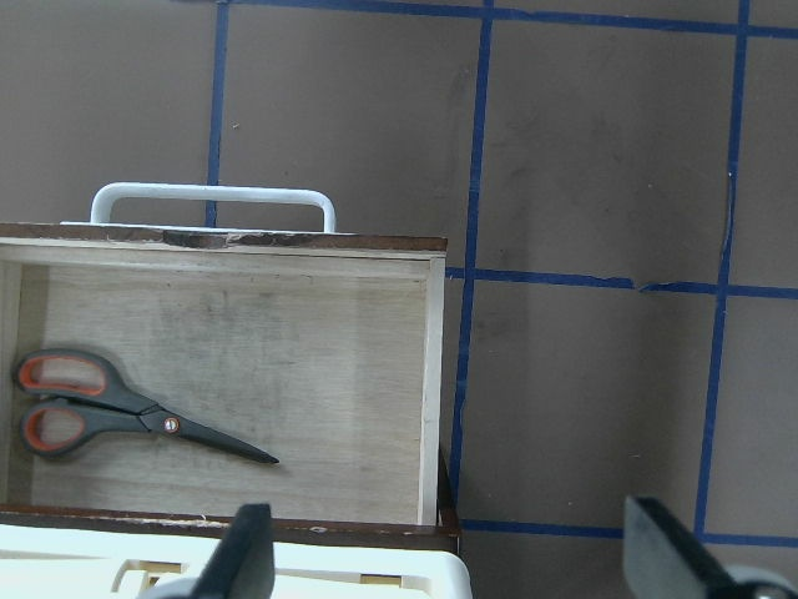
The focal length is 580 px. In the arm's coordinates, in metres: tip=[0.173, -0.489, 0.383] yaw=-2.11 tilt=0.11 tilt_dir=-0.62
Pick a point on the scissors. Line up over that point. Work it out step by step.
Scissors: pixel (81, 387)
Going straight down, the gripper lands at: (420, 390)
Offset right in the image ≈ -0.242 m
Offset up in the image ≈ 0.004 m
Image right, in the arm's axes = (cos(yaw), sin(yaw)) = (cos(-2.11), sin(-2.11)) = (-0.513, -0.858)
Image up, in the arm's axes = (-sin(yaw), cos(yaw)) = (0.858, -0.513)
Move = offset right · image right + offset up · image up = -0.242 · (-0.513, -0.858) + 0.004 · (0.858, -0.513) = (0.128, 0.206) m
Target = tip + move = (0.173, -0.489) + (0.128, 0.206) = (0.301, -0.283) m
Distance to move = √(0.128² + 0.206²) = 0.243 m
Already lined up (within 0.02 m)? 0.243 ≥ 0.02, so no
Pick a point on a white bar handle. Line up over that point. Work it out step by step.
White bar handle: pixel (104, 202)
Going straight down, the gripper lands at: (420, 390)
Offset right in the image ≈ -0.211 m
Offset up in the image ≈ 0.131 m
Image right, in the arm's axes = (cos(yaw), sin(yaw)) = (cos(-2.11), sin(-2.11)) = (-0.513, -0.858)
Image up, in the arm's axes = (-sin(yaw), cos(yaw)) = (0.858, -0.513)
Move = offset right · image right + offset up · image up = -0.211 · (-0.513, -0.858) + 0.131 · (0.858, -0.513) = (0.221, 0.114) m
Target = tip + move = (0.173, -0.489) + (0.221, 0.114) = (0.394, -0.375) m
Distance to move = √(0.221² + 0.114²) = 0.249 m
Already lined up (within 0.02 m)? 0.249 ≥ 0.02, so no
